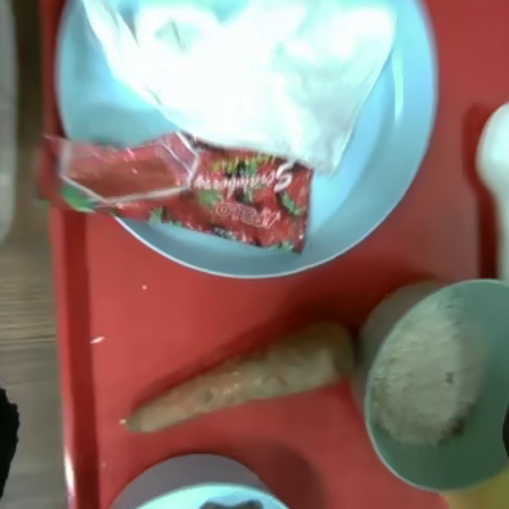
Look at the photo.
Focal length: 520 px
Sliding the carrot-like stick at <244, 383> toward the white spoon at <505, 177>? Push it left or right, as the camera sees it? Right
A curtain drawn across the picture starting from the left side would cover which first, the white spoon at <505, 177> or the carrot-like stick at <244, 383>? The carrot-like stick
Turned upside down by a half turn, would the image show the pale blue plate at <386, 146> in its right half? No
